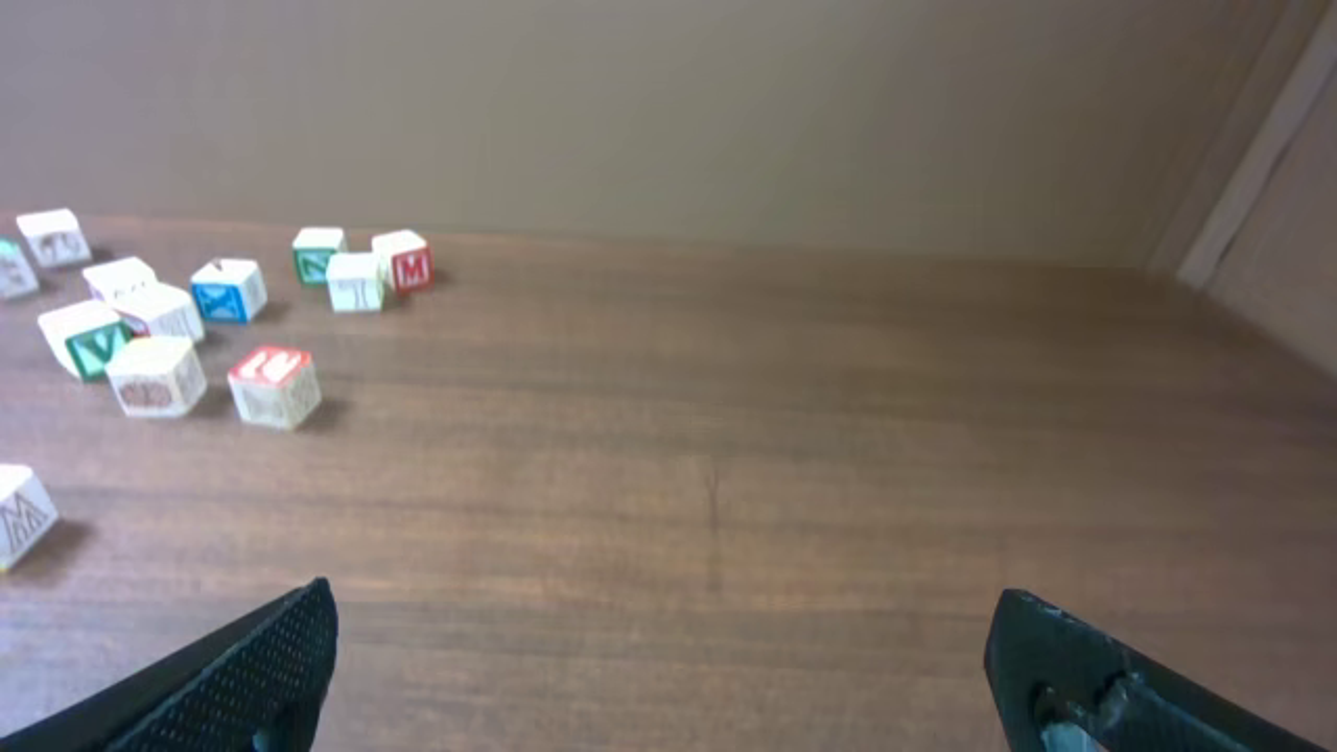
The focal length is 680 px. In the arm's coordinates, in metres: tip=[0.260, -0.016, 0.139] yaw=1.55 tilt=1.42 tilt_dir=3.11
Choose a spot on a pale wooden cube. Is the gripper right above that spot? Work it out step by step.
Pale wooden cube: pixel (272, 379)
Where the gripper would land: below the image
Gap right in the image ≈ -0.190 m
Gap up in the image ≈ 0.224 m
Image right, in the arm's axes = (cos(yaw), sin(yaw)) = (cos(1.55), sin(1.55)) = (0.021, 1.000)
Image up, in the arm's axes = (-sin(yaw), cos(yaw)) = (-1.000, 0.021)
Move = gap right * image right + gap up * image up = -0.190 * (0.021, 1.000) + 0.224 * (-1.000, 0.021) = (-0.228, -0.185) m
New position = tip + move = (0.260, -0.016) + (-0.228, -0.185) = (0.032, -0.201) m
Length of the move = sqrt((-0.228)^2 + (-0.185)^2) = 0.294 m
Lined up (within 0.02 m)? 0.294 >= 0.02, so no
